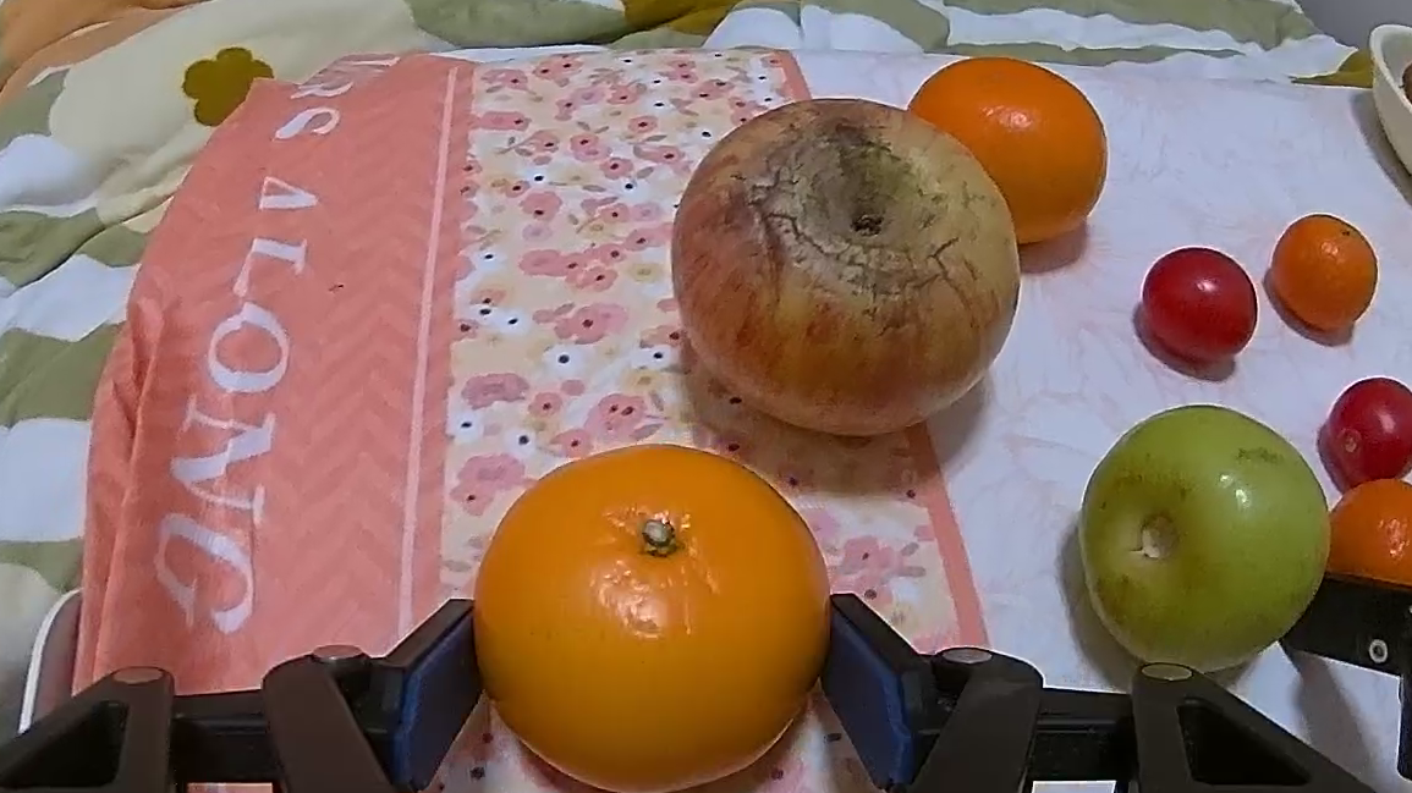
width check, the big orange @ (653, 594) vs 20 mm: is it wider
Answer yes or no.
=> Yes
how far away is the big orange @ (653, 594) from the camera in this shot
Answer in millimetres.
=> 124 mm
